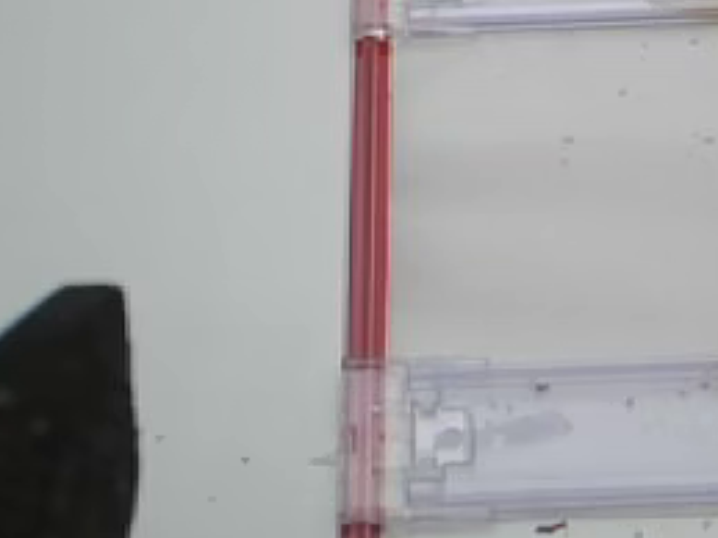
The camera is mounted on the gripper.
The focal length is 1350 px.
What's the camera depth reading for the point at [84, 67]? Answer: Approximately 15.9 in.
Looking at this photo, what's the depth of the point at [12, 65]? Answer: Roughly 16.0 in from the viewpoint.
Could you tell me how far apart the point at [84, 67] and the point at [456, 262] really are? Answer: Approximately 5.0 in.
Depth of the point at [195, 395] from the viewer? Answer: 14.0 in.
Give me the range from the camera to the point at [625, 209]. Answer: About 14.4 in.
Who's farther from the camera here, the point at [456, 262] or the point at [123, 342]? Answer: The point at [456, 262] is farther.
